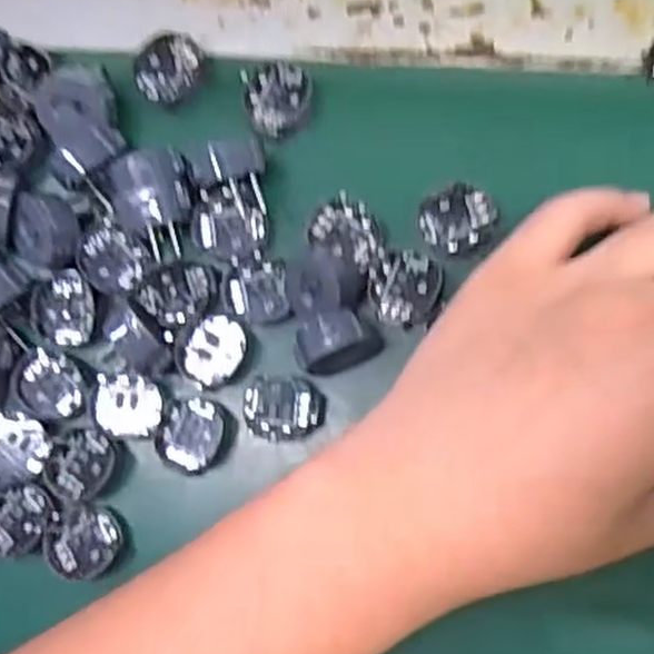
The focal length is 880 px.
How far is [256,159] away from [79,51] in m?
0.093

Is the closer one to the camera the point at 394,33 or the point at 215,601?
the point at 215,601

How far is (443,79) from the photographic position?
1.114 ft

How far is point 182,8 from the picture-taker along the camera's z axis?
0.356m

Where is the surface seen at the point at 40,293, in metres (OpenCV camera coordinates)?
(-0.111, -0.013, 0.340)

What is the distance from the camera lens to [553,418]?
0.236 metres

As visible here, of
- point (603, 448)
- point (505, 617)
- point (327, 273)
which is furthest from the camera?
point (505, 617)

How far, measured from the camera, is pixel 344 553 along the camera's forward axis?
0.775 ft

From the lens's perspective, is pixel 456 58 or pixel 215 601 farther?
pixel 456 58

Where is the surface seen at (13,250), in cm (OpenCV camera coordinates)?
(-12.2, -3.0, 34.4)

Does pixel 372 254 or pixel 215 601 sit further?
pixel 372 254

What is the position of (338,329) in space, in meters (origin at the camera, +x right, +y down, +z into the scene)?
(0.004, 0.001, 0.309)

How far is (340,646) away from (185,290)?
5.80 inches

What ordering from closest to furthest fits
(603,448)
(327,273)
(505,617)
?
1. (603,448)
2. (327,273)
3. (505,617)

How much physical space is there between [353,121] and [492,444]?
0.156 meters

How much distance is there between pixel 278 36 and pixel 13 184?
4.63 inches

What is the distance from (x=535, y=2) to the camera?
33.5cm

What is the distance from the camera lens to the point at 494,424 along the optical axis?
0.240 meters

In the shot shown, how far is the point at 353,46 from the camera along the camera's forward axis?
345 millimetres

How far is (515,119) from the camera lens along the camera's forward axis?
336 millimetres

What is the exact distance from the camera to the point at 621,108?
0.328m

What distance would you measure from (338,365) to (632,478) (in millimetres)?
121

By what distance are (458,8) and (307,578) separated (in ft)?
0.739
